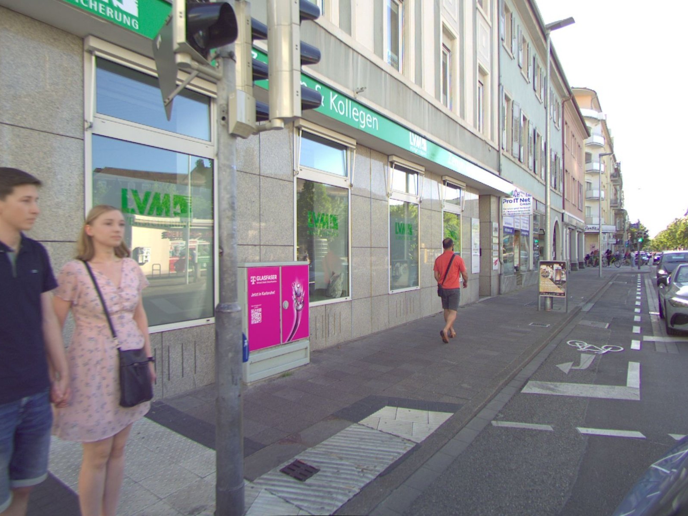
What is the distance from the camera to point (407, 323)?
8667 millimetres

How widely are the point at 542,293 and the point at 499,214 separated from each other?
13.9 feet

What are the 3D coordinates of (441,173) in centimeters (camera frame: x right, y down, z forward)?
(235, -196, 1048)

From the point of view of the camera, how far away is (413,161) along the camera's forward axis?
29.2ft

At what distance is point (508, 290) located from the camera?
15.7 meters

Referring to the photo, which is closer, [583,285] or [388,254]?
[388,254]

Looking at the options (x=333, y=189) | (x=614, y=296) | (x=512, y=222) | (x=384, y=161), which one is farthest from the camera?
(x=512, y=222)

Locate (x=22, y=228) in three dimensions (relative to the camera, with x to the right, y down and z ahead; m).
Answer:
(-1.33, -0.12, 1.70)

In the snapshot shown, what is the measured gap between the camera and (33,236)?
178 cm

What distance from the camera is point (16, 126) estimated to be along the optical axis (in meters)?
3.18

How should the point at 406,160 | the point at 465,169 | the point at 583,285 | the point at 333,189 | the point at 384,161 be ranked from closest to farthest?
the point at 333,189 → the point at 384,161 → the point at 406,160 → the point at 465,169 → the point at 583,285

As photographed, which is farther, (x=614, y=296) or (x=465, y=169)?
(x=614, y=296)

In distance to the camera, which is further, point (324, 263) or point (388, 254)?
point (388, 254)

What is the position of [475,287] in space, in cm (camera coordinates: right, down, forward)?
(382, 82, 1264)

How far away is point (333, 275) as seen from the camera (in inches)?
287

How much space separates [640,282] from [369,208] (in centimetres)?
1944

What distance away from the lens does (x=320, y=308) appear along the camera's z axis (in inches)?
254

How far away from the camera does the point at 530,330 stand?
26.9ft

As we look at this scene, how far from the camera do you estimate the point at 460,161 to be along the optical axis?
33.7ft

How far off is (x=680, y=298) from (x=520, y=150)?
946cm

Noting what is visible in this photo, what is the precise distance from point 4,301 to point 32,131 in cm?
232

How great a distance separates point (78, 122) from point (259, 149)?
2200mm

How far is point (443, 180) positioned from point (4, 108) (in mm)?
9052
